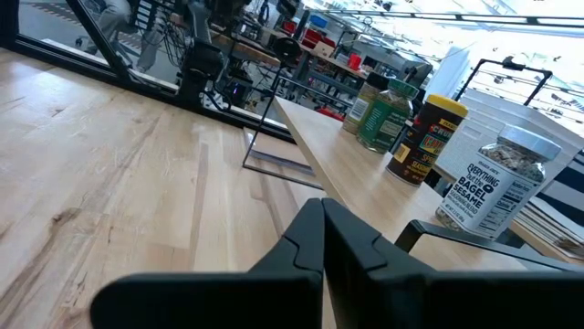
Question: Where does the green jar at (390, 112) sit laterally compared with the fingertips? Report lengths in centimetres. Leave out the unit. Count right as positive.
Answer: 13.4

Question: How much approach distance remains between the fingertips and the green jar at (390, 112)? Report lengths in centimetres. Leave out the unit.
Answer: 33.7

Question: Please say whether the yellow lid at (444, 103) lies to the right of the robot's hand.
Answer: yes

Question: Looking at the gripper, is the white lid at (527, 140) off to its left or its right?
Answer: right

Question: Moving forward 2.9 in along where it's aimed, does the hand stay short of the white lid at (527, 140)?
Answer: yes

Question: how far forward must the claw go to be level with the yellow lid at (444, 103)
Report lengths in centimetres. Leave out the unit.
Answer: 25.6

